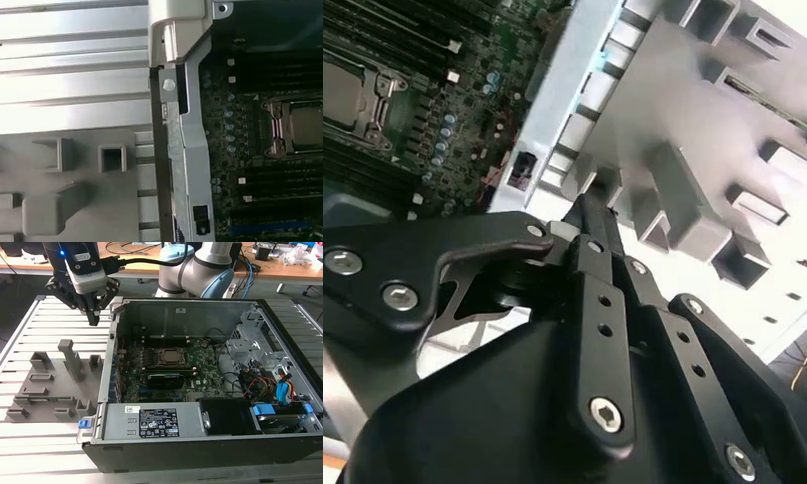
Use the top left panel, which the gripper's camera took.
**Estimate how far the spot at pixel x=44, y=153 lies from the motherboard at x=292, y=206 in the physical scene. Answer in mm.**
approx 299mm

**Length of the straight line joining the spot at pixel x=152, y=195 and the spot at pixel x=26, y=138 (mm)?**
Around 166mm.

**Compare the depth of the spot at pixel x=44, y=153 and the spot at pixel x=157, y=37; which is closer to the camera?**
The spot at pixel x=157, y=37, it seems.

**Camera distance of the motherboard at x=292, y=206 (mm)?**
Roughly 354mm.

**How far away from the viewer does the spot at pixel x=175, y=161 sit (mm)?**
It's roughly 272mm from the lens.

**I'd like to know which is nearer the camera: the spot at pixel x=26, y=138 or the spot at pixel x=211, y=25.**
The spot at pixel x=211, y=25 is the nearer one.

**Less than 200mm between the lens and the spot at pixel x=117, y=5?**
no

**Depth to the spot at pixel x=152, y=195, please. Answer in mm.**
It's about 368mm away.

